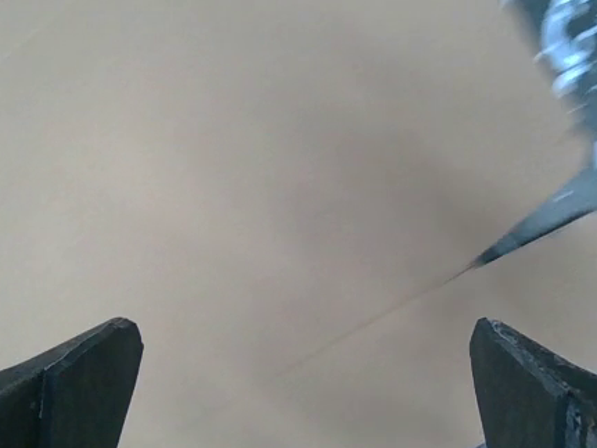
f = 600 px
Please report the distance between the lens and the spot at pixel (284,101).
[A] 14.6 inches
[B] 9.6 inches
B
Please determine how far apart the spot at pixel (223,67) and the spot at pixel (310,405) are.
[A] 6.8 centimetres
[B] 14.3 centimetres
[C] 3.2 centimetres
B
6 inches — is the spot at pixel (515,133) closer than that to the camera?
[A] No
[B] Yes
A
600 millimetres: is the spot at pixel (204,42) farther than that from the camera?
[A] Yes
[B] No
B
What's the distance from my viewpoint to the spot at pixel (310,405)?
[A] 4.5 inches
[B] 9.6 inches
B
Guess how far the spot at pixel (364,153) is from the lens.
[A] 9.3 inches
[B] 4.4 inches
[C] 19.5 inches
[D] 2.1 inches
A
